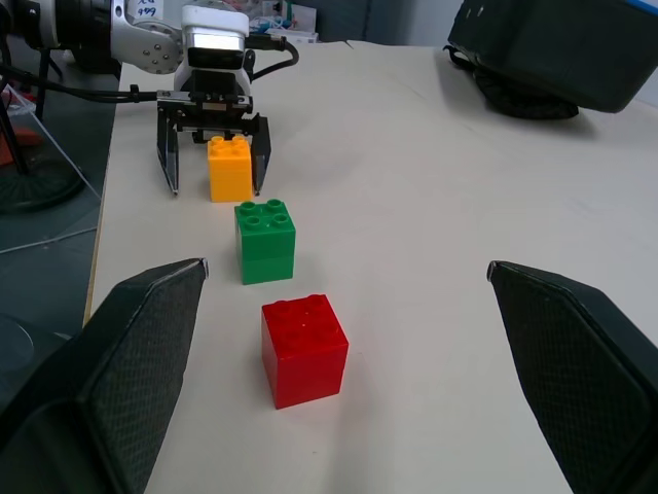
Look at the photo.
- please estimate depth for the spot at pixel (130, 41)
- 333 mm.
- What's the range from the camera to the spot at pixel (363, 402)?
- 192 mm.
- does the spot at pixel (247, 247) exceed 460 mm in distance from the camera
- Nope.
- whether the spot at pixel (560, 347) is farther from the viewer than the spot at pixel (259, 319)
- Nope.
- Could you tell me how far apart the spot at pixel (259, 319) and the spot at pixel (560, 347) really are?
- 175 mm.
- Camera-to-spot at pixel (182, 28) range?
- 292 mm.
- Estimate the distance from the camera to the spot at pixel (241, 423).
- 179 mm.
